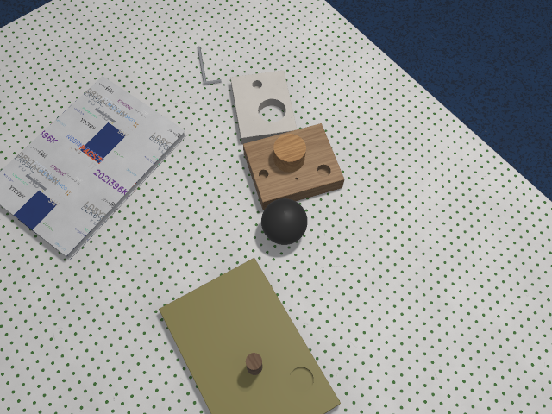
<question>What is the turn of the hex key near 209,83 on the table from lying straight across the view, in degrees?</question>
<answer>79</answer>
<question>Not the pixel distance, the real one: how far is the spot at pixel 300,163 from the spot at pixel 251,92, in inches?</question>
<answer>5.6</answer>
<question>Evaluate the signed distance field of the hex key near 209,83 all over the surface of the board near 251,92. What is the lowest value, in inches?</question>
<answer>0.5</answer>
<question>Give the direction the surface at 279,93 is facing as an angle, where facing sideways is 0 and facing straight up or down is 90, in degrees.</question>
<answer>90</answer>
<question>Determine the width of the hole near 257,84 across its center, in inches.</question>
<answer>0.6</answer>
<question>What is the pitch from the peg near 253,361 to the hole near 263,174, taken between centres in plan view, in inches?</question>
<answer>9.4</answer>
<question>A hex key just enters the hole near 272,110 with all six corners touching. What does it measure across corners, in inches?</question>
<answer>1.5</answer>
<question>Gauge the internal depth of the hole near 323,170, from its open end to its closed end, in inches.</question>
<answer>0.5</answer>
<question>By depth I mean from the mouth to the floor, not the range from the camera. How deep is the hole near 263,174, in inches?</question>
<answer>0.5</answer>
